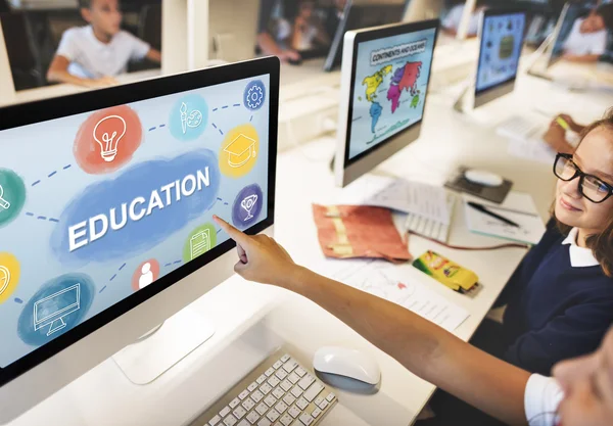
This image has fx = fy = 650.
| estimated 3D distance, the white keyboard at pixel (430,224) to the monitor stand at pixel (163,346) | 0.67 m |
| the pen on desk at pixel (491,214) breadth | 0.01 m |
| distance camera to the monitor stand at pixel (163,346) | 1.09 m |
